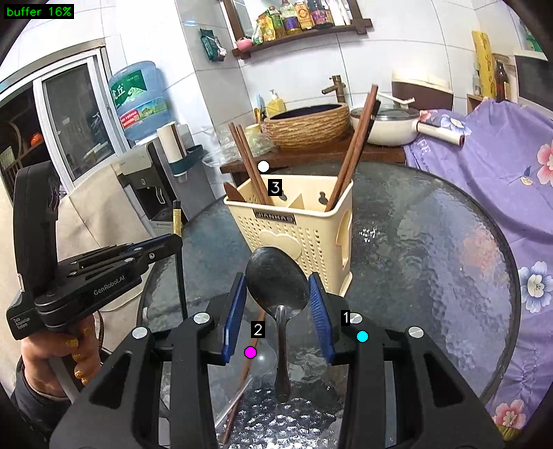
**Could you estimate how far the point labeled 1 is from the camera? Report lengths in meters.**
0.065 metres.

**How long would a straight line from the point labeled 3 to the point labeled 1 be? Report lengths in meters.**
0.854 metres.

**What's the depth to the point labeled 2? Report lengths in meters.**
0.242 metres.

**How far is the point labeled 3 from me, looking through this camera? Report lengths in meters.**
0.869 metres.

